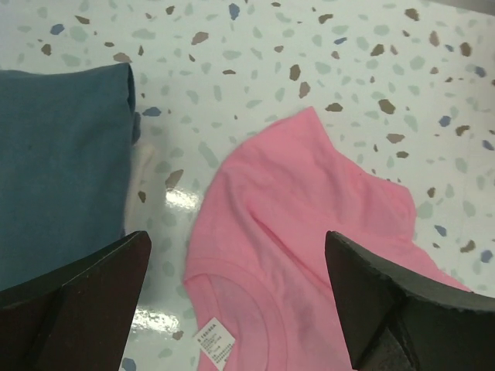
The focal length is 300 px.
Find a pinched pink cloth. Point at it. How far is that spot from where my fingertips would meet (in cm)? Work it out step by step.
Where the fingertips would meet: at (235, 237), depth ≈ 14.8 cm
Pinched pink cloth: at (286, 188), depth ≈ 32.2 cm
Ahead = object depth − fingertip depth = 32.2 − 14.8 = 17.4 cm
Right of the fingertips ≈ 4.4 cm
Down from the fingertips ≈ -2.3 cm
Distance = √(ahead² + right² + down²) = √(17.4² + 4.4² + (-2.3)²) = 18.1 cm
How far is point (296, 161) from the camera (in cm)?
32.7
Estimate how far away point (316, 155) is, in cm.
32.9
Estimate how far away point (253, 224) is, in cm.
31.4
